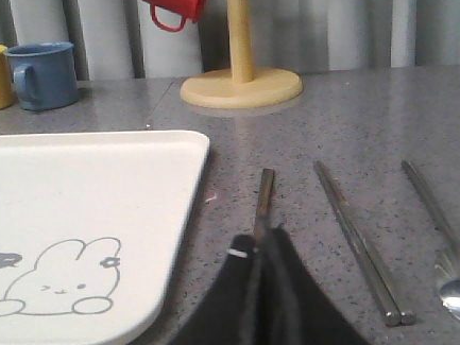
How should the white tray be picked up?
Grip it firmly by its raised rim and keep it level as you lift.

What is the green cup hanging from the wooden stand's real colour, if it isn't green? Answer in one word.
Red

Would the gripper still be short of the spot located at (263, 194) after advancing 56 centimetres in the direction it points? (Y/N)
N.

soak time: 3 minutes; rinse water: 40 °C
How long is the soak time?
The soak time is 3 minutes.

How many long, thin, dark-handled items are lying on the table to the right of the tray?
Three items

